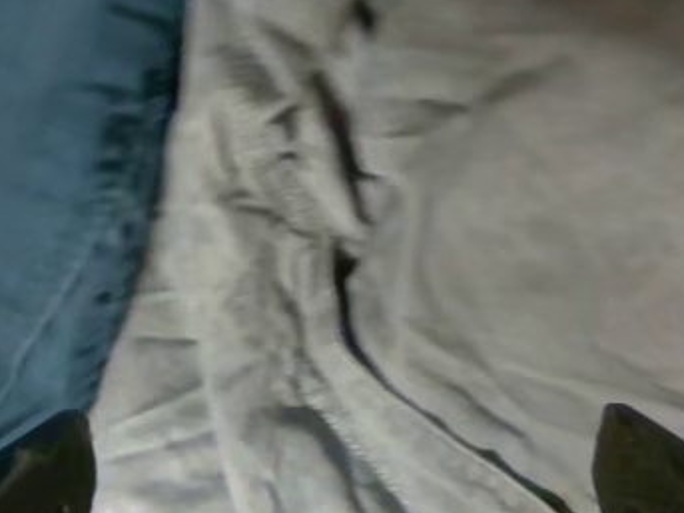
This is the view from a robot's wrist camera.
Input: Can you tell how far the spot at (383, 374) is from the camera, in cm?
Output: 22.5 centimeters
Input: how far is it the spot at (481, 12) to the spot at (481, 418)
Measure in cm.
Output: 12.9 centimeters
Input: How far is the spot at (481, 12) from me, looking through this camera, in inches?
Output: 7.4 inches
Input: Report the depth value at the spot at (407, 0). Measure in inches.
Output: 7.5 inches
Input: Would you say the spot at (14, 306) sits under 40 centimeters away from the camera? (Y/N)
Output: Y
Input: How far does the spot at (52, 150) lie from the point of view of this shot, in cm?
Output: 24.3 centimeters
